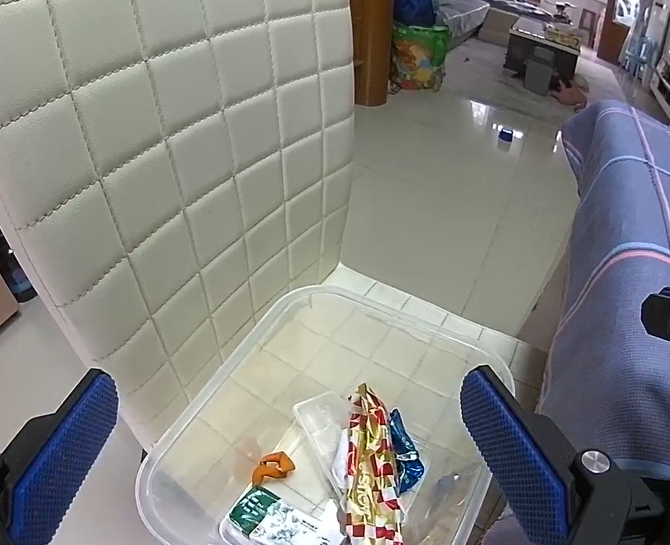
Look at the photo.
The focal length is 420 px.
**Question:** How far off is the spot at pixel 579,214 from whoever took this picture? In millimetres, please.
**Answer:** 404 mm

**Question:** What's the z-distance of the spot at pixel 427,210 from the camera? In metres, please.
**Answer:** 1.549 m

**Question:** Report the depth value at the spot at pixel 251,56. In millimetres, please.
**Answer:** 318 mm

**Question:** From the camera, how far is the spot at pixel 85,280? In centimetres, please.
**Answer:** 24.8 cm

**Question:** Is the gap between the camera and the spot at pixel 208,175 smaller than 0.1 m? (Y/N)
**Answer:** N

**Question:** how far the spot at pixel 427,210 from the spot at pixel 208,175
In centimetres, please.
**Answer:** 130.9 cm

